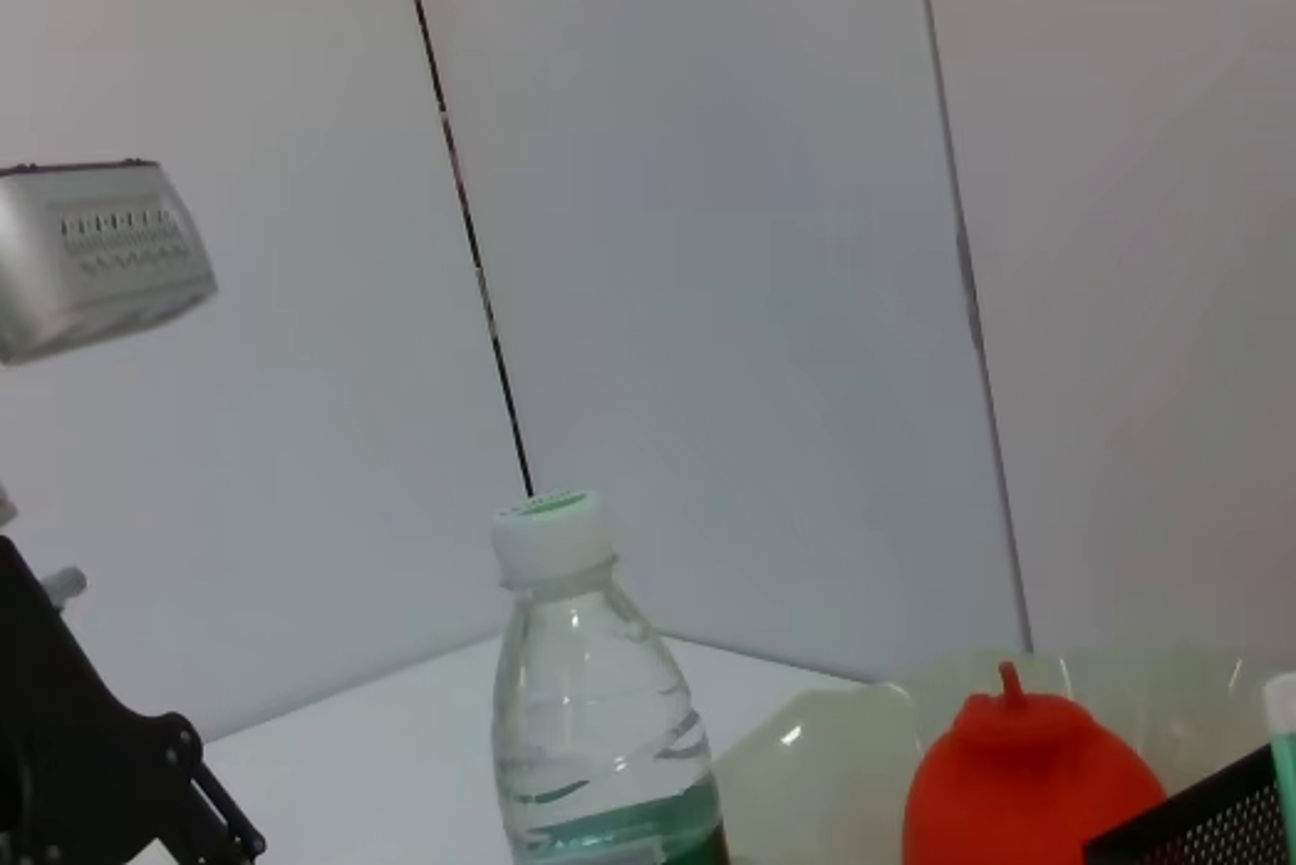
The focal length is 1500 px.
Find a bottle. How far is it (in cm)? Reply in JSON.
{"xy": [598, 737], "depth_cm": 39.6}
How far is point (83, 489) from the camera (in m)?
0.829
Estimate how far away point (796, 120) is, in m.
0.663
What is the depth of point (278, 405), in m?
0.879
